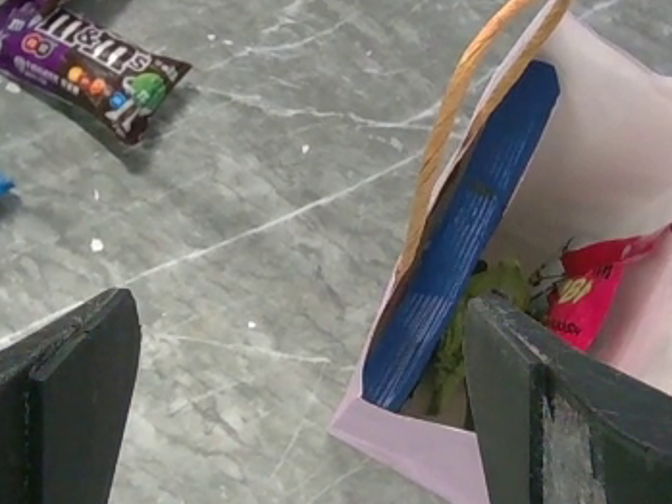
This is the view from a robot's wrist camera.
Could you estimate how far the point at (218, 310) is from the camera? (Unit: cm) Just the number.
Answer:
41.9
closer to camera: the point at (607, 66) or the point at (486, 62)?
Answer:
point at (607, 66)
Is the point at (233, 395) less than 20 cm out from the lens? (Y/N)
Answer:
N
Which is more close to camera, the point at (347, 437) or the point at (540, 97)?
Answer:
point at (540, 97)
